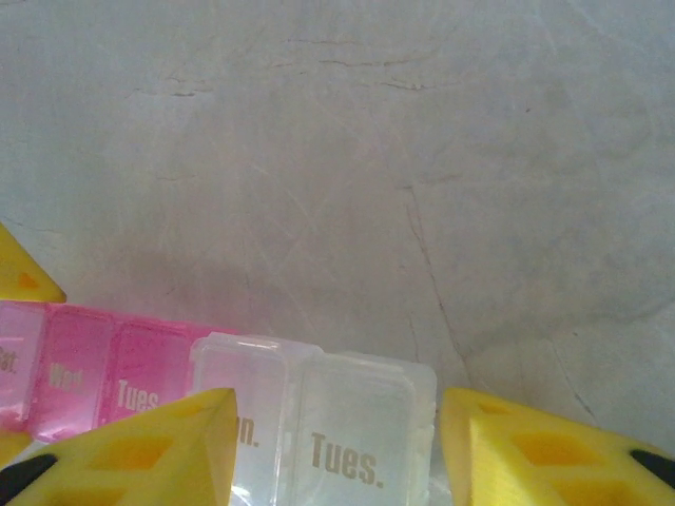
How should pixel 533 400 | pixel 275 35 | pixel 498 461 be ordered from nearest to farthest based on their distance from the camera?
pixel 498 461
pixel 533 400
pixel 275 35

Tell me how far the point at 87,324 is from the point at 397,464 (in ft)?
0.308

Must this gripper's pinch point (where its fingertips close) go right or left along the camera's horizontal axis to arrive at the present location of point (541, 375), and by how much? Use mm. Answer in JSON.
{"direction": "right", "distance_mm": 44}

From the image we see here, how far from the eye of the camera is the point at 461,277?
9.6cm

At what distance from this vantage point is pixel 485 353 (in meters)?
0.094

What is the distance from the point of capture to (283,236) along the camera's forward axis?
0.117 metres

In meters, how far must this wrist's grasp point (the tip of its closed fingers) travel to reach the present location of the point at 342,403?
0.002

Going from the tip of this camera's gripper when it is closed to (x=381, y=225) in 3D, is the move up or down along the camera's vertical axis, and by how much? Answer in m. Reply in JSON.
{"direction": "up", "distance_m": 0.042}

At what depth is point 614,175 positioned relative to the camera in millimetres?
82

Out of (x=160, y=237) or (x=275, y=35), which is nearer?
(x=275, y=35)

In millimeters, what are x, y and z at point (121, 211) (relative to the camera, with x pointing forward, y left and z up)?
(146, 75, 15)

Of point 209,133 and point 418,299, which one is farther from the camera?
point 209,133

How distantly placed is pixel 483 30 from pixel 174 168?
0.098 m

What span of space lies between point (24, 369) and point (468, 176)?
0.459 feet

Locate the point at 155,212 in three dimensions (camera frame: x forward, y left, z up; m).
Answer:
(0.139, 0.060, 0.014)

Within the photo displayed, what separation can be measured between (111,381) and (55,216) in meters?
0.086

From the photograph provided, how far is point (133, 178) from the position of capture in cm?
14.3

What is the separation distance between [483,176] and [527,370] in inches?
1.74

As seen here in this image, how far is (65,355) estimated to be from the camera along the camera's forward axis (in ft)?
0.397

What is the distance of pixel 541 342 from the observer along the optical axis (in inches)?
3.51

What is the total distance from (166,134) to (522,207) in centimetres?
11.0

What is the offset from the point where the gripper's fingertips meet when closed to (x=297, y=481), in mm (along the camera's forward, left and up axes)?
(2, 9, -17)

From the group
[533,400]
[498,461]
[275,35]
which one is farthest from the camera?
[275,35]

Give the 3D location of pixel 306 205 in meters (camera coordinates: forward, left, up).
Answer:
(0.113, 0.007, 0.013)

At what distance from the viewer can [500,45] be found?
90mm

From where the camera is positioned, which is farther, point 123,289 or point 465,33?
point 123,289

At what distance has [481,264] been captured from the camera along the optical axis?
0.309 feet
